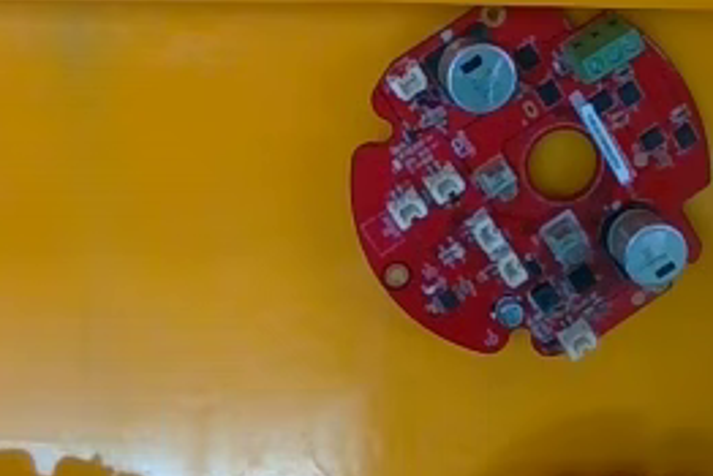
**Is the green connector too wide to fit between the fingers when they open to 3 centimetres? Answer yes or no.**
No.

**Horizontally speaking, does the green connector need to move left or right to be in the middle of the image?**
left

